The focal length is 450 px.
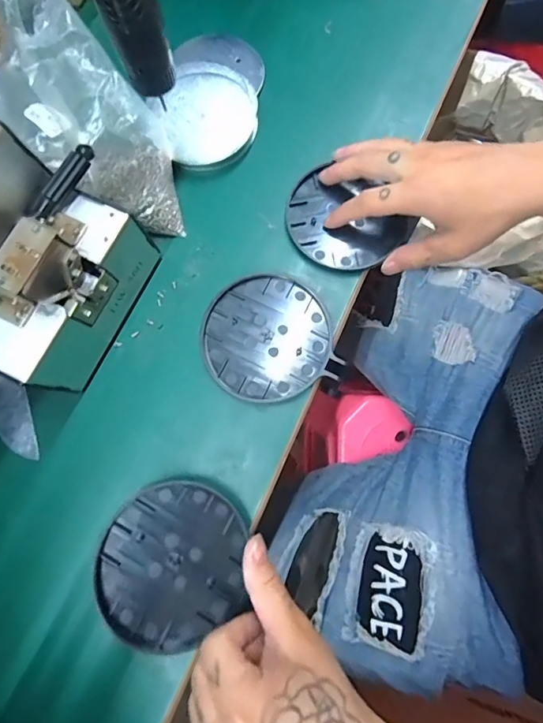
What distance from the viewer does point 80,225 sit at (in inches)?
11.40

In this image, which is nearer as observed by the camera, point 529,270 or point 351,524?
point 351,524

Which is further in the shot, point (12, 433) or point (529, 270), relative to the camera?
point (529, 270)

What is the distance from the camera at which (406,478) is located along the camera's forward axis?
0.48m

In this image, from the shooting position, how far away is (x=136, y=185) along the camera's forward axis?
0.35m

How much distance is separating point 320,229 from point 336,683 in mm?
299

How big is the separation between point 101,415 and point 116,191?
0.582 feet

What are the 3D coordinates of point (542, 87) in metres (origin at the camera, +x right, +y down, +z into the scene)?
(0.341, -0.345, 0.498)

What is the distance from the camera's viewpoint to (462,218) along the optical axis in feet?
0.96

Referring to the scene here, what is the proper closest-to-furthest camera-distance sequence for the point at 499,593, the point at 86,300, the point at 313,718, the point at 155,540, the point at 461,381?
1. the point at 313,718
2. the point at 86,300
3. the point at 155,540
4. the point at 499,593
5. the point at 461,381

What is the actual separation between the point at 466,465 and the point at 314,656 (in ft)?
0.83

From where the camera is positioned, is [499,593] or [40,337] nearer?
[40,337]

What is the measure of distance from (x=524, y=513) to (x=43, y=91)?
20.03 inches

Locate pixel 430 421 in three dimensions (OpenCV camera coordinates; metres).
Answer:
(0.170, 0.059, 0.487)

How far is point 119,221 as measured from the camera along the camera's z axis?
293 mm

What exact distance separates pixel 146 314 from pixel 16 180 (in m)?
0.13

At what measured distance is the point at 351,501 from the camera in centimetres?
49.7

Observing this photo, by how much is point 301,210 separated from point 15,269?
216 millimetres

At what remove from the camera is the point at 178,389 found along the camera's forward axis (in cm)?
36.0

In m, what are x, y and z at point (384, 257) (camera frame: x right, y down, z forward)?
(0.092, -0.086, 0.349)

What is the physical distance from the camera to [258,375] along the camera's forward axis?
350mm

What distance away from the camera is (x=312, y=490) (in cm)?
53.8

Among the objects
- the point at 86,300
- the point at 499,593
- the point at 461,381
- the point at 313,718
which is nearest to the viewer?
the point at 313,718
